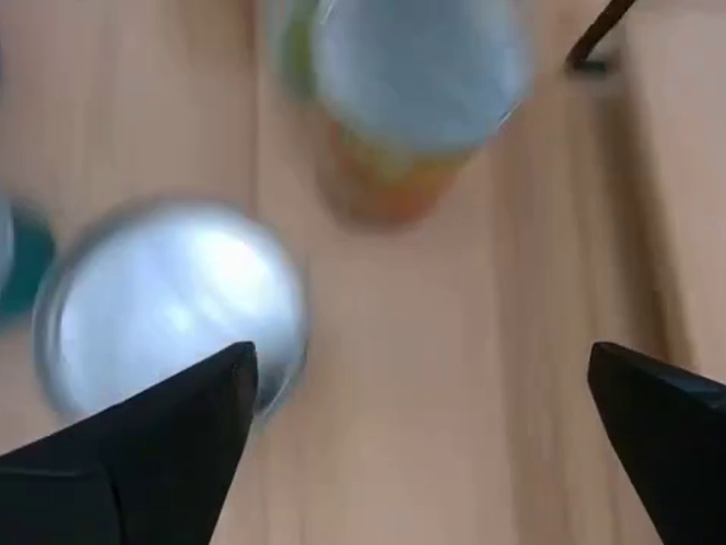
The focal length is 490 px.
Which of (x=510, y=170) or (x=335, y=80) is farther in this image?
(x=510, y=170)

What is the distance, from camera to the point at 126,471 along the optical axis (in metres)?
0.062

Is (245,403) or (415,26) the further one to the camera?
(415,26)

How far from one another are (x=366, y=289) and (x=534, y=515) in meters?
0.131

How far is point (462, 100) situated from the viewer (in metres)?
0.141

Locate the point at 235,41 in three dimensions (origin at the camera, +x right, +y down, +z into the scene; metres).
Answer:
(-0.062, -0.112, 0.240)

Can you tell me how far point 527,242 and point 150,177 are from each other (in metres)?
0.180

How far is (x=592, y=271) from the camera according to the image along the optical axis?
243mm

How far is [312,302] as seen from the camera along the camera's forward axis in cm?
22.4

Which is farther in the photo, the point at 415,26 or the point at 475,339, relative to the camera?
the point at 475,339

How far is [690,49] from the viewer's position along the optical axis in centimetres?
21.5

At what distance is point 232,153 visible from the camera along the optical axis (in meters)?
0.231

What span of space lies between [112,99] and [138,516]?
0.707 feet

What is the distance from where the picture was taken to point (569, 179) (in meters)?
0.249

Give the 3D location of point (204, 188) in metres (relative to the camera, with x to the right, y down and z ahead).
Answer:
(-0.072, -0.038, 0.226)

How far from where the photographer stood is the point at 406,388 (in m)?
0.224

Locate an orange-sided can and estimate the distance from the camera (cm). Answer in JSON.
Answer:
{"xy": [410, 91], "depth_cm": 14.0}

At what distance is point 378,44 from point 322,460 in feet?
0.548

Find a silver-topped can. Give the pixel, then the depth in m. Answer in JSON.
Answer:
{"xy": [170, 312], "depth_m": 0.123}
